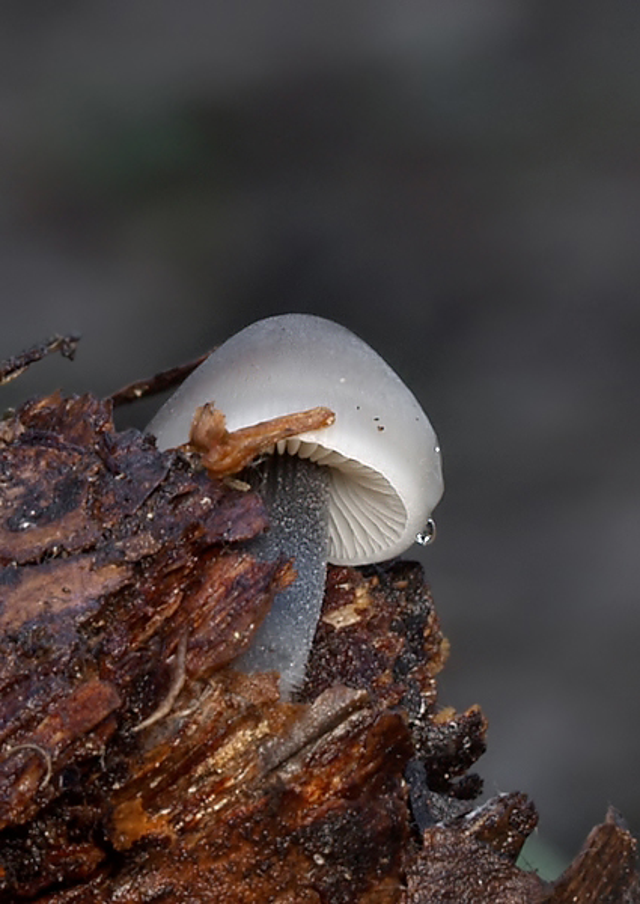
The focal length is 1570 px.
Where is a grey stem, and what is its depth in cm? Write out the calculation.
Pixel: (309, 558)
Endpoints: (282, 696), (297, 458)
Apparent span = sqrt((297 - 282)**2 + (696 - 458)**2) = 238 px
Actual span ~ 1.4 cm
Distance from the camera = focal length * actual span / apparent span = 1570 * 1.4 / 238 = 9.2 cm
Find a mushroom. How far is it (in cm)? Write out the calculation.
Pixel: (316, 467)
Endpoints: (289, 696), (298, 314)
Apparent span = sqrt((298 - 289)**2 + (696 - 314)**2) = 382 px
Actual span ~ 2.1 cm
Distance from the camera = focal length * actual span / apparent span = 1570 * 2.1 / 382 = 8.6 cm
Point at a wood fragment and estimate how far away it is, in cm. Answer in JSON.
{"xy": [247, 437], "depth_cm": 8.2}
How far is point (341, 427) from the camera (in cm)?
8.4
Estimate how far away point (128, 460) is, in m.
0.080
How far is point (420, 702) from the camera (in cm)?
8.9
